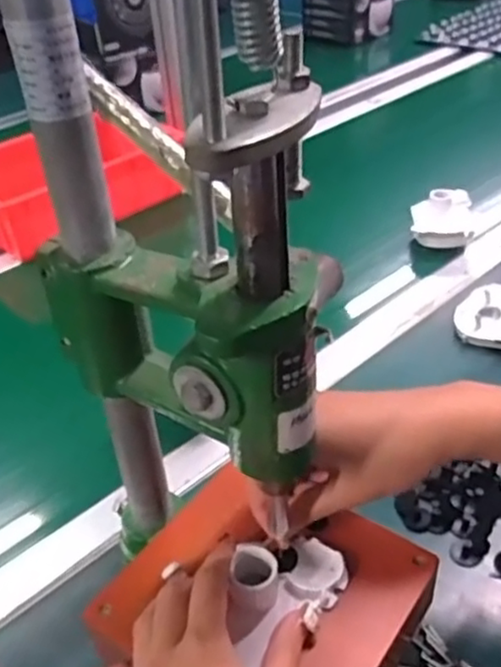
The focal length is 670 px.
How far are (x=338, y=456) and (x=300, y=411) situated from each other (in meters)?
0.078

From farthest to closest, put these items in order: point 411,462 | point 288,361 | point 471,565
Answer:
1. point 471,565
2. point 411,462
3. point 288,361

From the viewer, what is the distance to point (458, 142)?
1363mm

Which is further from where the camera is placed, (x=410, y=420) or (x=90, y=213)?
(x=410, y=420)

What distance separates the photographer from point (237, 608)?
0.371 meters

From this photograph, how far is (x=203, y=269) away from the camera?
0.950ft

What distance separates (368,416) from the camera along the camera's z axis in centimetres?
37.3

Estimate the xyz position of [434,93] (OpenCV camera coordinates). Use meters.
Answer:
(0.346, -0.453, 1.277)

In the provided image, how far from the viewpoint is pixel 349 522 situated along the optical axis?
0.412 m

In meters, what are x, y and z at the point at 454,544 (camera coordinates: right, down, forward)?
(0.143, 0.149, 0.478)

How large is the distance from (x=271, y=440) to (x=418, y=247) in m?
0.540

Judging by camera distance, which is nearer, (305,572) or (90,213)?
(90,213)

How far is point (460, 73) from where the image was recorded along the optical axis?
1.314m

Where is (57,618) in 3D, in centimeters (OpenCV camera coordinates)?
(-13.2, 19.5, 45.5)

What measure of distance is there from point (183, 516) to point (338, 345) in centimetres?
30.3

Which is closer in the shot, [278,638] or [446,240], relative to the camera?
[278,638]

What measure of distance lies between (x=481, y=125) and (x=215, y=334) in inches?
51.11

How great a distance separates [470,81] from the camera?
1.340 m

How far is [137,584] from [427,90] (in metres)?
1.129

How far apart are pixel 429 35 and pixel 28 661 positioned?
147.1cm

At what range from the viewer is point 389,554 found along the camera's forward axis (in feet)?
1.313

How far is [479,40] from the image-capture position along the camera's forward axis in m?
1.463

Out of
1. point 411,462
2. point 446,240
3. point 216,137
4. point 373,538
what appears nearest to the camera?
point 216,137
